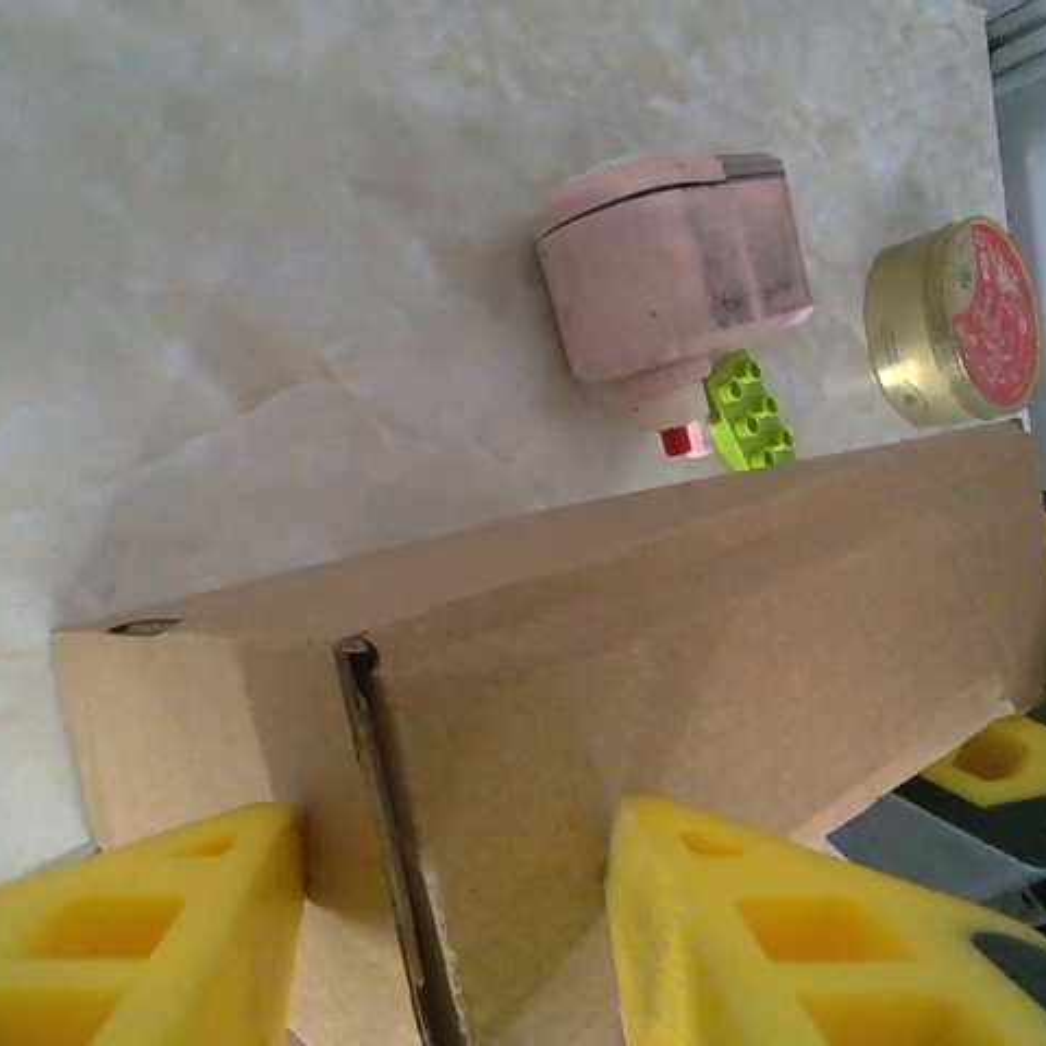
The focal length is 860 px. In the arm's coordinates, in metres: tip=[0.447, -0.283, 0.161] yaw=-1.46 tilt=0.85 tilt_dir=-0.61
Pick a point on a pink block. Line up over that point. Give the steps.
Pink block: at (672, 262)
Where the gripper would land: (457, 843)
Gap right in the picture ≈ 0.139 m
Gap up in the picture ≈ 0.136 m
Picture right, in the arm's axes = (cos(yaw), sin(yaw)) = (cos(-1.46), sin(-1.46)) = (0.111, -0.994)
Picture up, in the arm's axes = (-sin(yaw), cos(yaw)) = (0.994, 0.111)
Move = gap right * picture right + gap up * picture up = 0.139 * (0.111, -0.994) + 0.136 * (0.994, 0.111) = (0.151, -0.123) m
Goal = tip + move = (0.447, -0.283) + (0.151, -0.123) = (0.598, -0.406) m
Length of the move = sqrt(0.151^2 + (-0.123)^2) = 0.195 m
Lined up before moving (within 0.02 m)? 0.195 >= 0.02, so no
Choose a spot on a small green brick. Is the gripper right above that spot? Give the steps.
Small green brick: at (748, 412)
Where the gripper would land: (457, 843)
Gap right in the picture ≈ 0.230 m
Gap up in the picture ≈ 0.114 m
Picture right, in the arm's axes = (cos(yaw), sin(yaw)) = (cos(-1.46), sin(-1.46)) = (0.111, -0.994)
Picture up, in the arm's axes = (-sin(yaw), cos(yaw)) = (0.994, 0.111)
Move = gap right * picture right + gap up * picture up = 0.230 * (0.111, -0.994) + 0.114 * (0.994, 0.111) = (0.139, -0.216) m
Goal = tip + move = (0.447, -0.283) + (0.139, -0.216) = (0.586, -0.499) m
Length of the move = sqrt(0.139^2 + (-0.216)^2) = 0.257 m
Lined up (within 0.02 m)? 0.257 >= 0.02, so no
